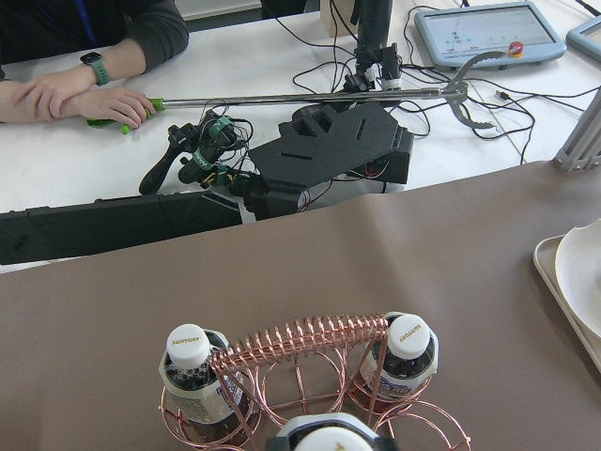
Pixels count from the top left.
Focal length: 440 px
The spot at pixel x=581, y=239 and the spot at pixel x=109, y=186 differ in depth, and the closer of them is the spot at pixel x=581, y=239.
Seen from the camera, the spot at pixel x=198, y=272 lies at a depth of 23.6 inches.
The spot at pixel x=45, y=95 is at a depth of 34.3 inches.
Along the camera's viewing axis, the spot at pixel x=286, y=76 is 39.5 inches out.
